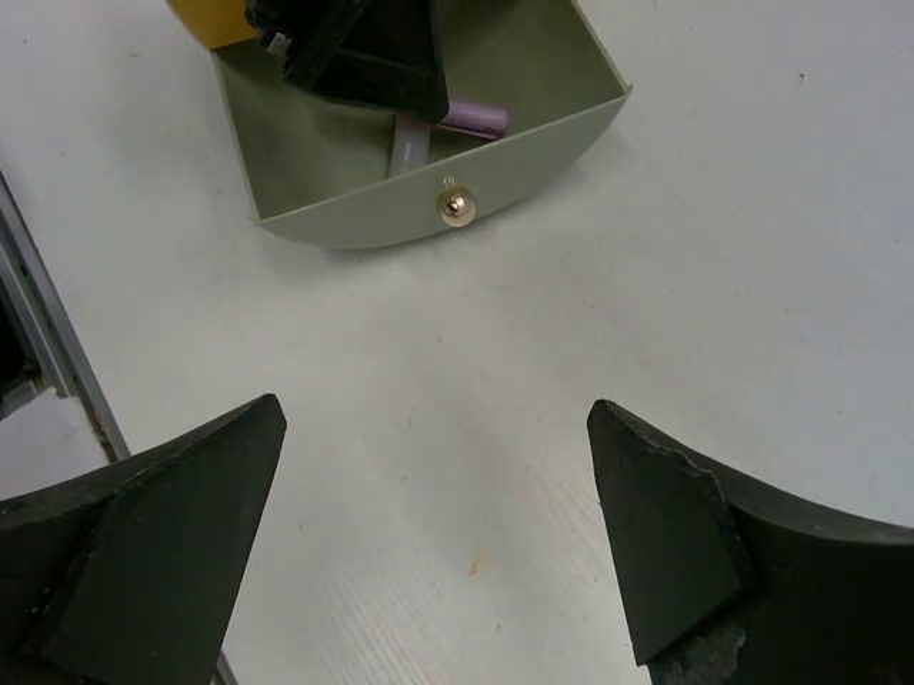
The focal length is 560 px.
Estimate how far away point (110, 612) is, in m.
0.078
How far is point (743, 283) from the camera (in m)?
0.355
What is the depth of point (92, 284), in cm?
39.1
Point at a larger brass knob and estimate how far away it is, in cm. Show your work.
Position in the image: (454, 203)
Opposite edges: (451, 189), (463, 225)
Size in the image = √((463 − 451)² + (225 − 189)²) = 38 px
Actual size ≈ 2.2 cm
Depth = focal length × actual size ÷ size in the image = 560 × 2.2 ÷ 38 = 32.4 cm
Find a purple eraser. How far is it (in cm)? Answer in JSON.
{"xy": [480, 120], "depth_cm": 35.7}
